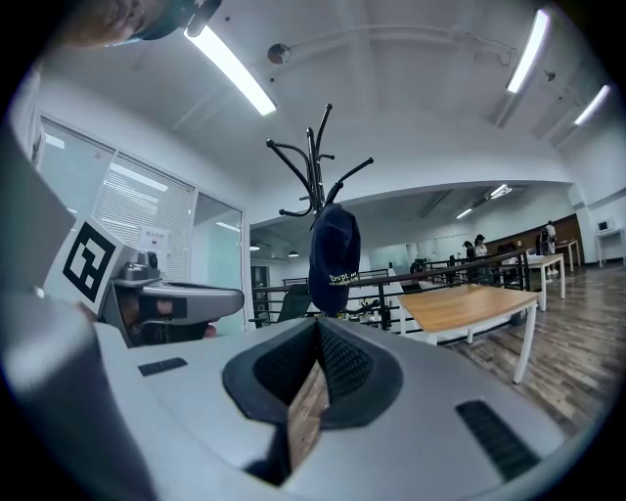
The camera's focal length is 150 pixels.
Prompt: From the camera's point of view, is the point at [379, 126] or the point at [180, 233] farther away?
Response: The point at [379, 126].

Prompt: In terms of distance to the camera, which is greater: the point at [294, 307] or the point at [284, 199]?
Response: The point at [284, 199].

Prompt: From where this photo was taken, how far away is the point at [322, 304] (feet)?
Response: 1.2 ft.

Prompt: Which is the far one, the point at [179, 276] or the point at [241, 176]?
Response: The point at [241, 176].

Prompt: Please estimate how far the point at [379, 126] lies from the point at [179, 276]. [feet]
Response: 11.5 ft.

Prompt: Distance of the point at [180, 233] relative to the point at [294, 307] (feet)?
Response: 5.6 ft.

